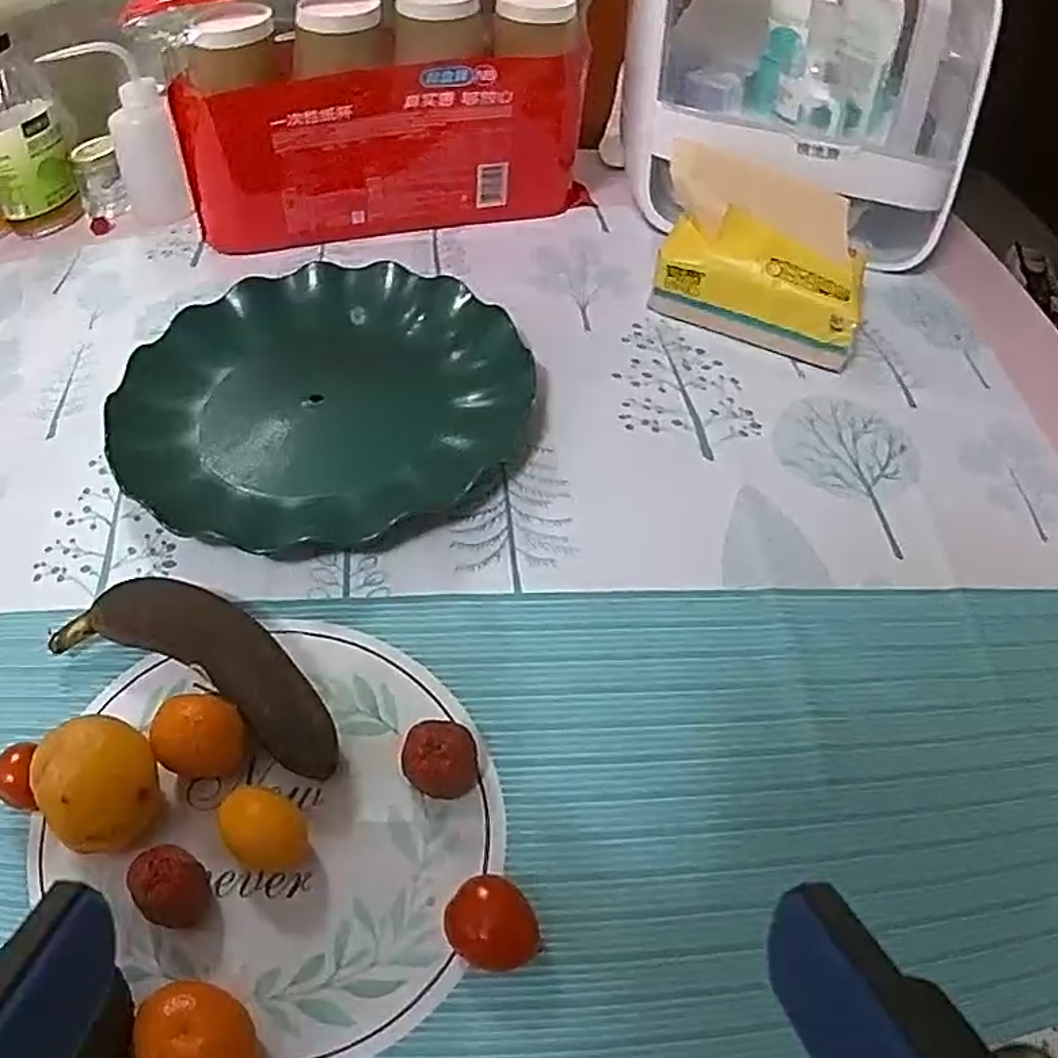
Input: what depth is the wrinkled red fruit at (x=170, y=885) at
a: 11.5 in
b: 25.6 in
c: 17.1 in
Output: a
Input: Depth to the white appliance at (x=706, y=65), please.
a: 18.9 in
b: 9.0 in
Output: a
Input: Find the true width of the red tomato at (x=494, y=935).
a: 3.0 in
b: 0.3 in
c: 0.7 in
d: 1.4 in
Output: d
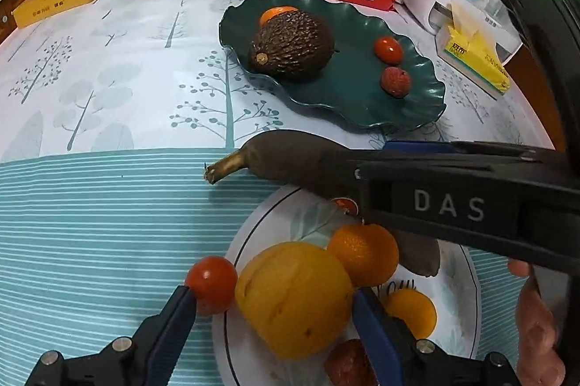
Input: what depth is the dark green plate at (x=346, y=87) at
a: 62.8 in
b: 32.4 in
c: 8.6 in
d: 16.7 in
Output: c
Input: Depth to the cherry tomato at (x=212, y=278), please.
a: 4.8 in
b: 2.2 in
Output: a
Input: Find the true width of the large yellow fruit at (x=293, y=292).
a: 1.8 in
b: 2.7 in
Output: a
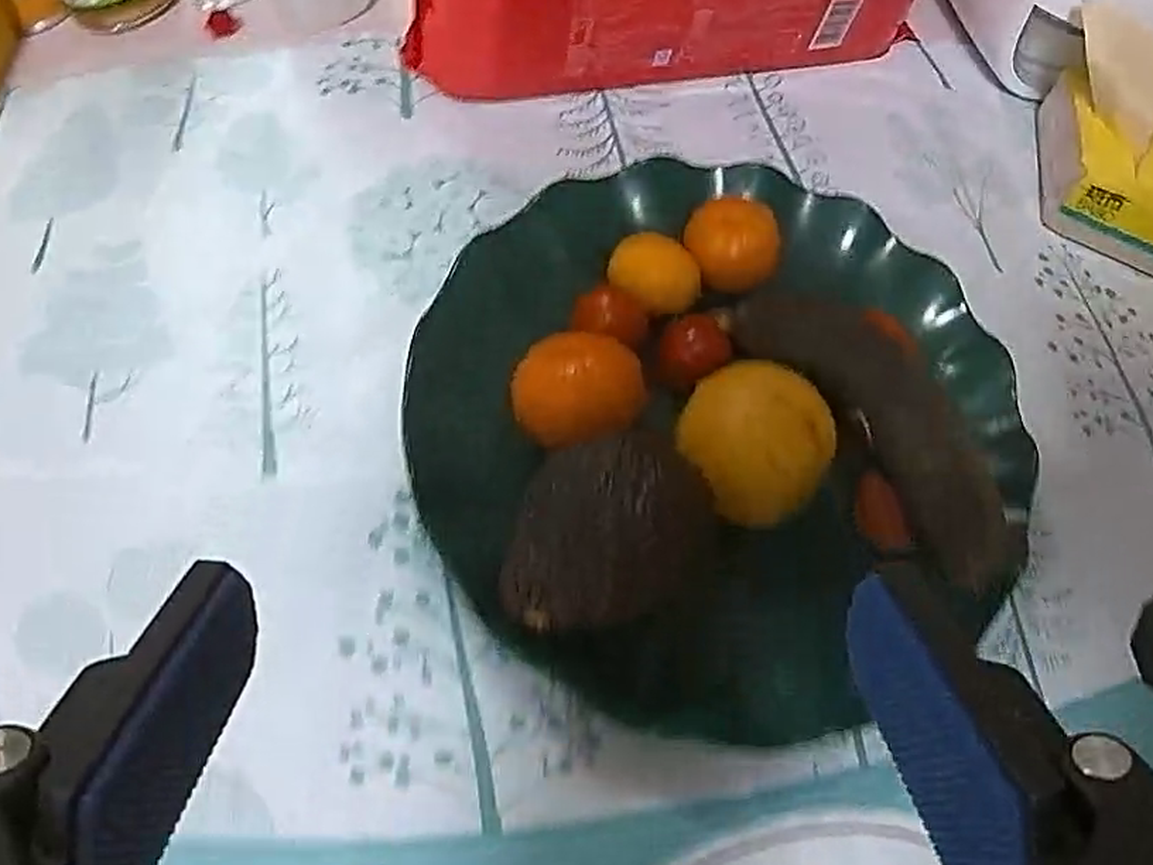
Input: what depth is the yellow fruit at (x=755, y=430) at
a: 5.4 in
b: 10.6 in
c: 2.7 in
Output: b
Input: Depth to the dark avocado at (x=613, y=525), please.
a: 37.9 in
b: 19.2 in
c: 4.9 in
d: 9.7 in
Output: d
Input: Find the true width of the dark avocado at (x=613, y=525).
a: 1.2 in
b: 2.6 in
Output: b
